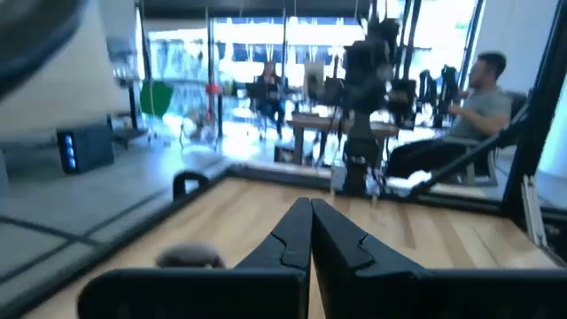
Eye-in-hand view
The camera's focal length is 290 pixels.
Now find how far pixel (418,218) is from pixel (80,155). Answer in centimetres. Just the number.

351

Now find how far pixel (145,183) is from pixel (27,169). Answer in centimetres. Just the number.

145

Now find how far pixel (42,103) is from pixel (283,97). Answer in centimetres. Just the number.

275

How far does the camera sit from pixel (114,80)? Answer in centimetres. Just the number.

389

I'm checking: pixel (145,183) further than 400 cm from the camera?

No.

